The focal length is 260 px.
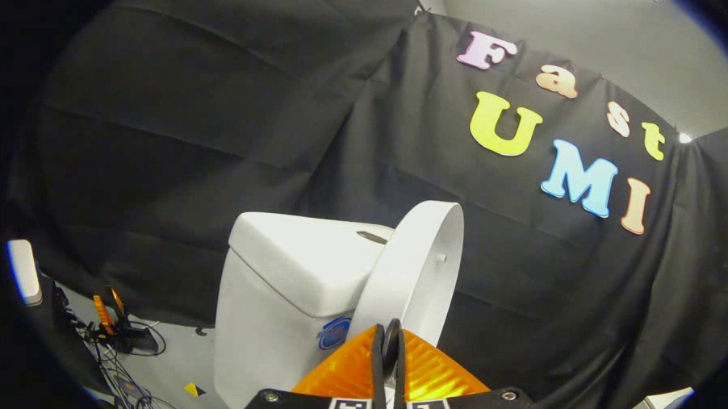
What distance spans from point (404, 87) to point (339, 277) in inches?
45.03

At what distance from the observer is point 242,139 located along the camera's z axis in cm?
77.9

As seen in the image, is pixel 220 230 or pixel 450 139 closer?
pixel 220 230

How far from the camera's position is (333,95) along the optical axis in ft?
3.252

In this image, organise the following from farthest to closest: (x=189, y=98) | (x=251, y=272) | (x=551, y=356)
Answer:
(x=551, y=356)
(x=189, y=98)
(x=251, y=272)

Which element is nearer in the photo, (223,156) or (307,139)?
(223,156)

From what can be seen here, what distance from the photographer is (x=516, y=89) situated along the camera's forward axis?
1.043 meters

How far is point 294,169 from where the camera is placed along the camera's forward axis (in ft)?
3.240

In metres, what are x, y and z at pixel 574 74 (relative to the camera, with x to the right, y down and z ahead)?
(1.160, -0.905, 0.967)

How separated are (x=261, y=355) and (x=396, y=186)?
932mm

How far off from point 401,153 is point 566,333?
3.794 ft

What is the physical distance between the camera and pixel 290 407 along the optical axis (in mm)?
58

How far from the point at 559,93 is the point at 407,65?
812mm

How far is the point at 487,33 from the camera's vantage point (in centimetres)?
113.8

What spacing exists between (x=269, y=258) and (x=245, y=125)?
76.1cm

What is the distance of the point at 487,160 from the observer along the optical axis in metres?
1.004

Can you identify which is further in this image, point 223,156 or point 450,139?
point 450,139

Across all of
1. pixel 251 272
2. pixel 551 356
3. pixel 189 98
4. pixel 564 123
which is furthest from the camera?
pixel 564 123

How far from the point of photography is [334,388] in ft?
0.256

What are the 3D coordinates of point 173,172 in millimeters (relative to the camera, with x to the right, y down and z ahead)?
(-575, -120, 637)

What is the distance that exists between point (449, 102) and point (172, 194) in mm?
1158

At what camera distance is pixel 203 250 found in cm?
79.0

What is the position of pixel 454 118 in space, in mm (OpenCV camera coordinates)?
(386, -442, 1056)
